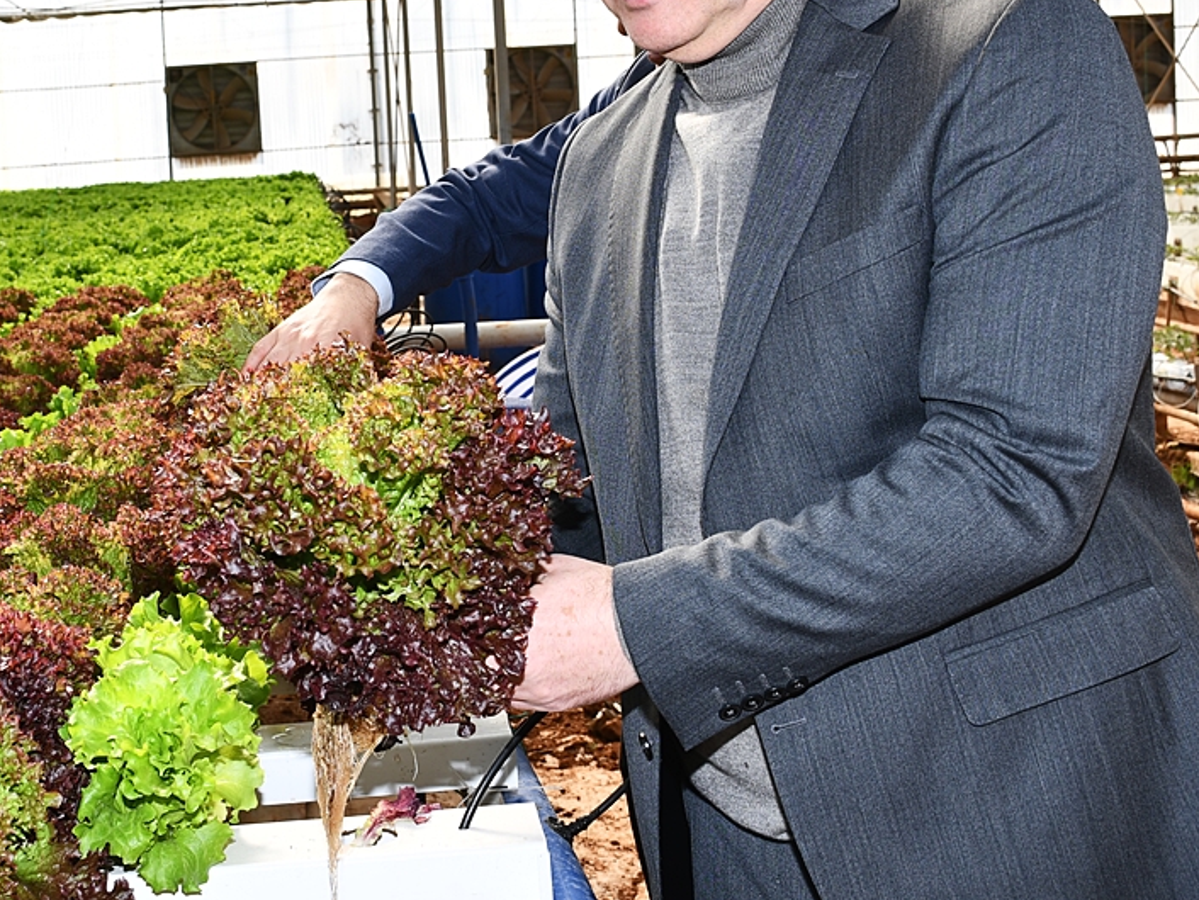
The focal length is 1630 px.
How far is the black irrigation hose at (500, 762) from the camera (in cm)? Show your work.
Edges: (536, 712), (459, 825)
Real size ≈ 18.6 cm
Apparent size = sqrt((536 - 459)^2 + (825 - 712)^2) = 137 px
Depth = focal length * real size / apparent size = 1630 * 18.6 / 137 = 221.3 cm
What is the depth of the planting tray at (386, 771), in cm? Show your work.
Edges: (257, 754), (507, 738)
Real size ≈ 38.3 cm
Apparent size = sqrt((507 - 257)^2 + (754 - 738)^2) = 251 px
Depth = focal length * real size / apparent size = 1630 * 38.3 / 251 = 248.7 cm
